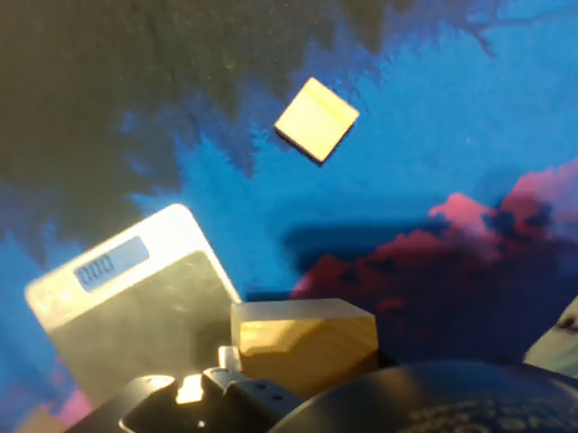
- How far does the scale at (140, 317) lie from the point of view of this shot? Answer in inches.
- 12.3 inches
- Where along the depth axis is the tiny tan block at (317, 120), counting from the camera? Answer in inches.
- 10.9 inches
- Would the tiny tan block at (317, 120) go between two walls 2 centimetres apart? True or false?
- false
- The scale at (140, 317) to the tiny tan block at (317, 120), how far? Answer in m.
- 0.142 metres
